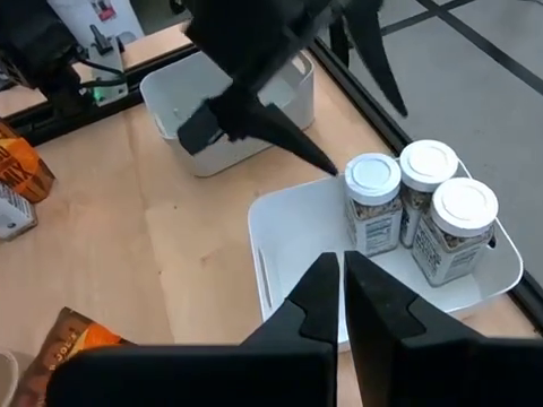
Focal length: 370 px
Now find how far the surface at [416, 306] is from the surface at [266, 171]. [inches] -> I'd say 16 inches.
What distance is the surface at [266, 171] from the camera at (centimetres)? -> Roughly 46 centimetres from the viewpoint.
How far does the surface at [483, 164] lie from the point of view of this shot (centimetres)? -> It's 136 centimetres away.
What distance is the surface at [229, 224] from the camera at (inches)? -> Roughly 17 inches from the viewpoint.
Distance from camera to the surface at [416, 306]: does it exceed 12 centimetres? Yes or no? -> No.
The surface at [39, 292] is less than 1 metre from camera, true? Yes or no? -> Yes.
